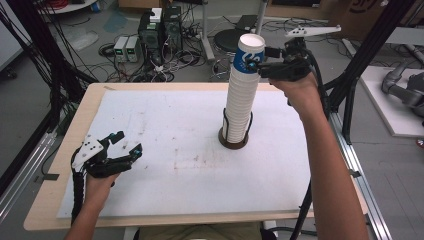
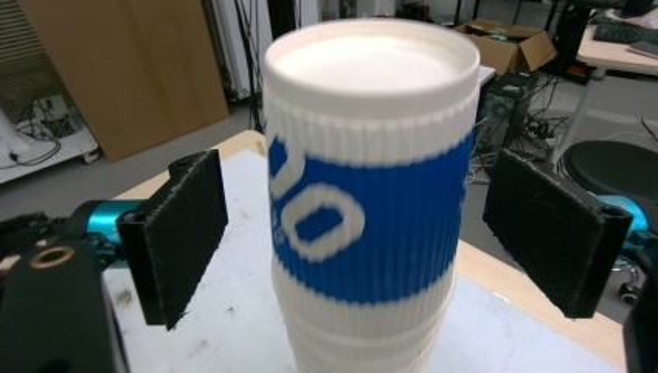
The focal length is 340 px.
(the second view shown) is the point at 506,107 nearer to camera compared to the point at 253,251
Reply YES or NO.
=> NO
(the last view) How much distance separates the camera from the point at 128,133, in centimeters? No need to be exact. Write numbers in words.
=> one hundred eighty-four centimetres
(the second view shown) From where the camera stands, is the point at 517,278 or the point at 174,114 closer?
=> the point at 517,278
